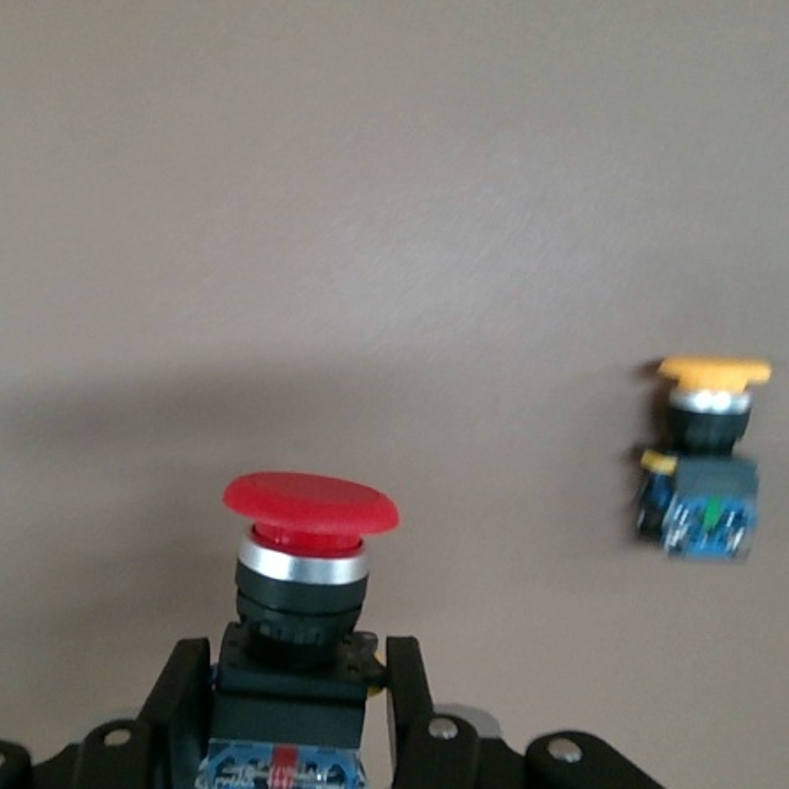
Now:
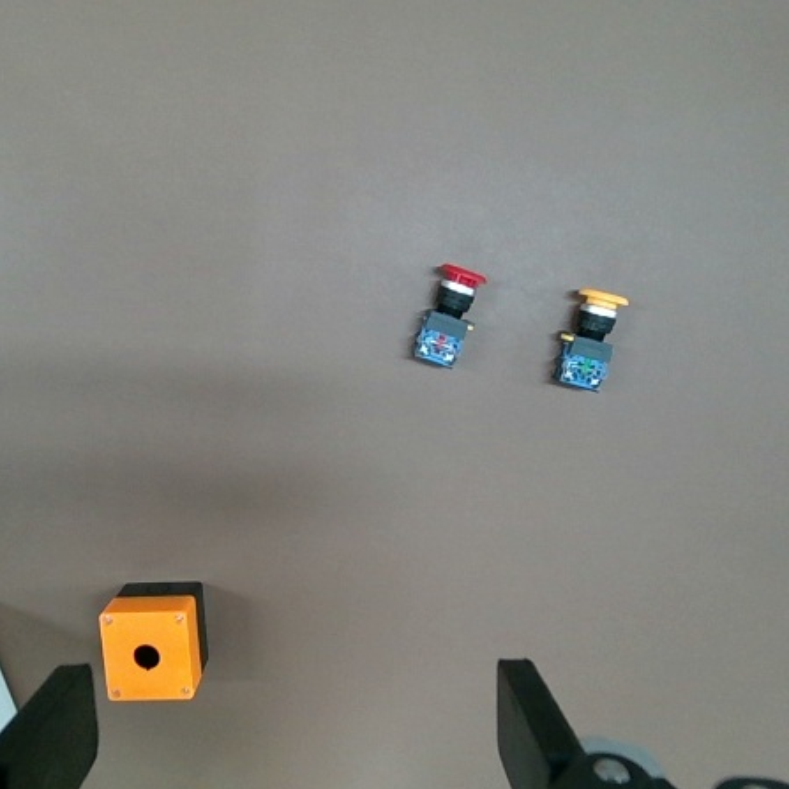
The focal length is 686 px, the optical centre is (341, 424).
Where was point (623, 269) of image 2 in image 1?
[730, 302]
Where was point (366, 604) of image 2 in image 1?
out of view
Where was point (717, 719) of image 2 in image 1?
out of view
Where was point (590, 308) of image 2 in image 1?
[693, 397]
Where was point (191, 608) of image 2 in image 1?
out of view
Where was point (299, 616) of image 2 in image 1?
out of view
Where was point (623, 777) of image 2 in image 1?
on the gripper
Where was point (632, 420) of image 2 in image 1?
out of view
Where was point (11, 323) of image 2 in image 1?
out of view
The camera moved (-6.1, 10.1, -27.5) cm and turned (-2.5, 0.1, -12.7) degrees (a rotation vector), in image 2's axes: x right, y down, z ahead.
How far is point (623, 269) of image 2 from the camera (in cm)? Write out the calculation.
Same point in image 1: (730, 302)
Lens distortion: small
Without the rotation = (730, 302) rotated by (2.5, -0.1, 12.7) degrees = (751, 360)
Shift in x = 751 − 623 = 128 px
Pixels from centre = 751 − 341 = 410 px
Depth = (focal length × move right − pixels from centre × move ahead) / shift = (686 × (-6.1) − 410 × (-27.5)) / 128 = (-4184.6 − (-11275)) / 128 = 7090.4 / 128 = 55.4 cm
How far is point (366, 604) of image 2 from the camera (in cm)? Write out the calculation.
Same point in image 1: out of view, so can't triangulate
Depth ≈ 61.1 cm
